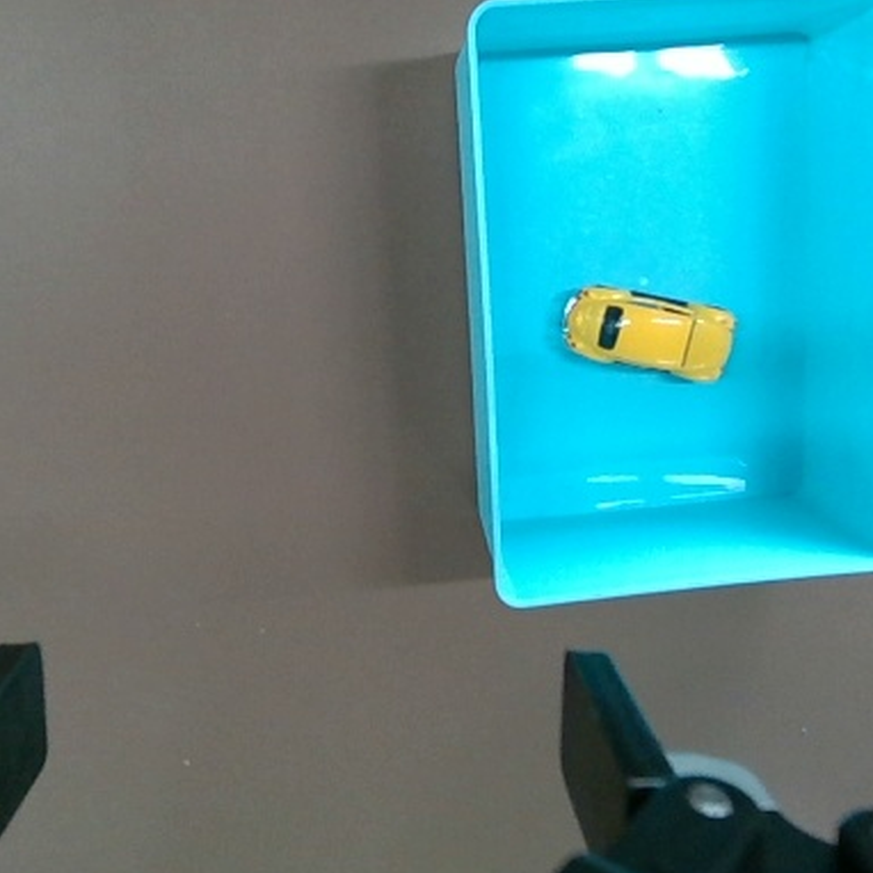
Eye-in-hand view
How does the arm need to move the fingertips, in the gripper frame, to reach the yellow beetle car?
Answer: 16.2cm to the right, 3.2cm up and 36.9cm forward
